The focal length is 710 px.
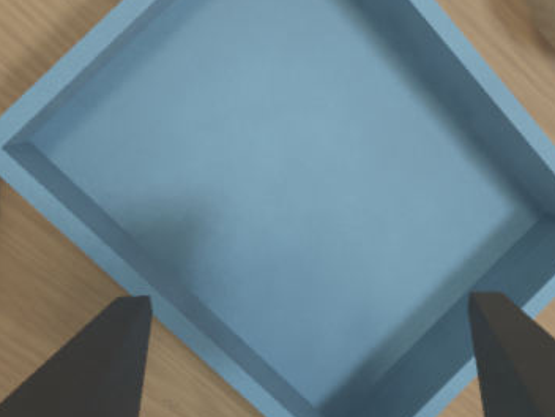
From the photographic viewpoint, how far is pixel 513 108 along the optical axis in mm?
175

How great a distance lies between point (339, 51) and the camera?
196mm

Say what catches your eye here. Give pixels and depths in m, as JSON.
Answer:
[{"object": "tray", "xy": [301, 163], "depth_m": 0.200}]

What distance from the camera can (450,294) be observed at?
212 mm

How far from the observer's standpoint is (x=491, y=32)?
0.204m

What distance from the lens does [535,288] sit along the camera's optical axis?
186mm

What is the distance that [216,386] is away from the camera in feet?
0.687

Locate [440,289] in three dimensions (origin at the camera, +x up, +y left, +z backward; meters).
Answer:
(-0.025, -0.049, -0.211)

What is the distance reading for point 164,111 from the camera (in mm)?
193

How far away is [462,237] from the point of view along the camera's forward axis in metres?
0.209
